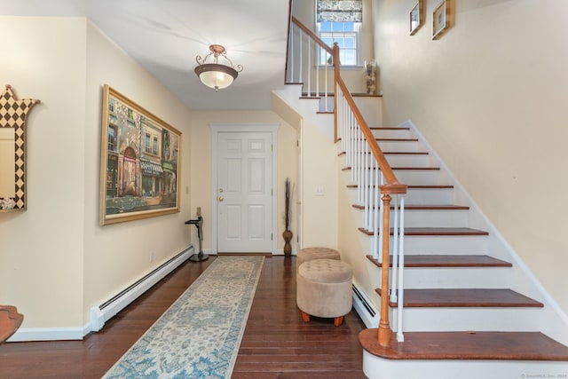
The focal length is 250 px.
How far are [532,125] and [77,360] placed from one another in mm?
3404

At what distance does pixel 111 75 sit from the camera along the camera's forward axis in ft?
7.29

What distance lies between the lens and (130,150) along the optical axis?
2492 millimetres

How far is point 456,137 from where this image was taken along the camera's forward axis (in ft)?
8.09

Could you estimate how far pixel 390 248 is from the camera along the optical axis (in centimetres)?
201

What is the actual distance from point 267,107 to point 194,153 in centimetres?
144

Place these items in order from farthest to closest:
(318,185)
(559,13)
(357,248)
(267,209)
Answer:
(267,209), (318,185), (357,248), (559,13)

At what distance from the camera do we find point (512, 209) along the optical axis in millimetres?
1851

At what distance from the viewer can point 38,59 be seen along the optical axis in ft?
6.28

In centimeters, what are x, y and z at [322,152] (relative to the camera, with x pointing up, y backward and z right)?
(49, -331, 51)

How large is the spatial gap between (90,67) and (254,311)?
8.02 ft

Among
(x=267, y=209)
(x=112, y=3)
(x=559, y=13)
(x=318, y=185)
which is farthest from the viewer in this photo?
(x=267, y=209)

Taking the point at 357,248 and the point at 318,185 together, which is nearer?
the point at 357,248

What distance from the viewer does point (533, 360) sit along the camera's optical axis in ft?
4.56

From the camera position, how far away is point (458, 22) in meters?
2.41

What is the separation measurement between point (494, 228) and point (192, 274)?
10.7 ft

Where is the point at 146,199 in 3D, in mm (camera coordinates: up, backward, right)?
(-109, -2820, -1533)

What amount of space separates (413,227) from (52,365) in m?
2.89

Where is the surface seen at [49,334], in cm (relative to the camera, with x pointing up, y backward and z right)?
(-109, -190, -177)

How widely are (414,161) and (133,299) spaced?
11.0ft

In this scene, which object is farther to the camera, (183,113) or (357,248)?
(183,113)

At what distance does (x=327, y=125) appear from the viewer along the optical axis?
3326mm

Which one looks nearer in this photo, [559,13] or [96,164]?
[559,13]
